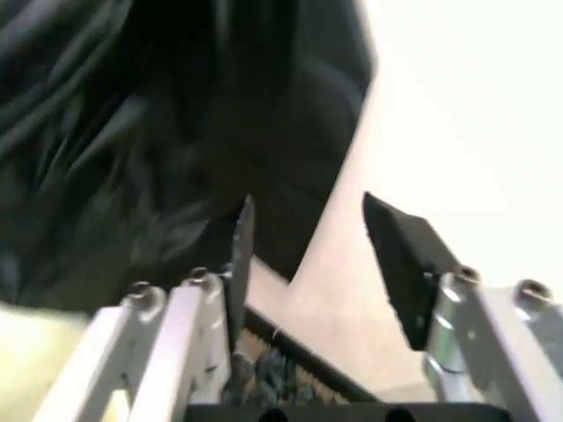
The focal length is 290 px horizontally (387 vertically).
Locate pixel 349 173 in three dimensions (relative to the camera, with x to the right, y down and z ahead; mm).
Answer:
(88, -35, 354)

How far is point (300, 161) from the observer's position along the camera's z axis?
1.125 feet

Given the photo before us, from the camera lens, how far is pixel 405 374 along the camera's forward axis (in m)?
0.469

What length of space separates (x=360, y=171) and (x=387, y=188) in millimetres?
36

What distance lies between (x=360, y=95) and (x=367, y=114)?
22mm

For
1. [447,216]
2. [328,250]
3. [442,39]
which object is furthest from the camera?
[328,250]

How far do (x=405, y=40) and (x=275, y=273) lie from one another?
0.293 metres

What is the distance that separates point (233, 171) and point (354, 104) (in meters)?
0.165

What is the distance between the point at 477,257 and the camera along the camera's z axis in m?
0.341

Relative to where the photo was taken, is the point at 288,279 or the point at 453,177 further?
the point at 288,279

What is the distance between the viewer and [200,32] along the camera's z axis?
0.316m

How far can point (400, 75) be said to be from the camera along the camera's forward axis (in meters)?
0.289

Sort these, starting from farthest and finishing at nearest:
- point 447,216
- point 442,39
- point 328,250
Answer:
point 328,250 > point 447,216 > point 442,39

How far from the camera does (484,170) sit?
29.9cm

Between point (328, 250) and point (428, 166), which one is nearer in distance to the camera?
point (428, 166)

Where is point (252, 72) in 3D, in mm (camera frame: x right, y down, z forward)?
(-28, -116, 318)

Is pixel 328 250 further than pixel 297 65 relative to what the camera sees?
Yes

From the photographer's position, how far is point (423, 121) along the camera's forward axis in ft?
0.983

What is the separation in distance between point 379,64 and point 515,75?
0.118m

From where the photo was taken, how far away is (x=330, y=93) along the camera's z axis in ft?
0.994

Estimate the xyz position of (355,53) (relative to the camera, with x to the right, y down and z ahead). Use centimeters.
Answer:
(7.8, -11.9, 28.7)

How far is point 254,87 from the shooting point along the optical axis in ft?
1.064

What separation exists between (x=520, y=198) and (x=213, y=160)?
353 millimetres
